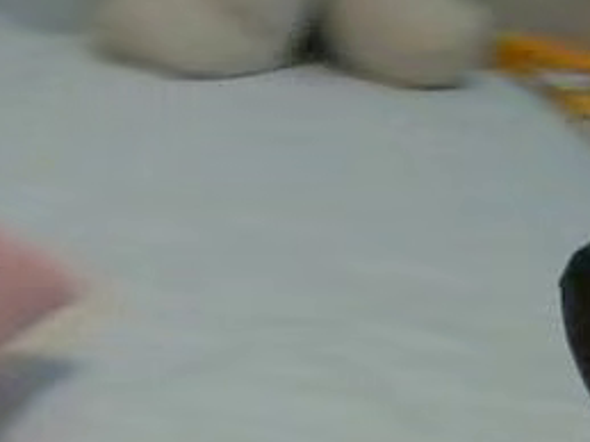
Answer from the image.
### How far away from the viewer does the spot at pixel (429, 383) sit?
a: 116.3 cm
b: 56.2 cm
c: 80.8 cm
b: 56.2 cm

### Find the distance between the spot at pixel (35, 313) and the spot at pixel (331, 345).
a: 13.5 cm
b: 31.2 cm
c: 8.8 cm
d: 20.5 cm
d: 20.5 cm

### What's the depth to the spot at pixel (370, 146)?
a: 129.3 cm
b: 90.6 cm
b: 90.6 cm

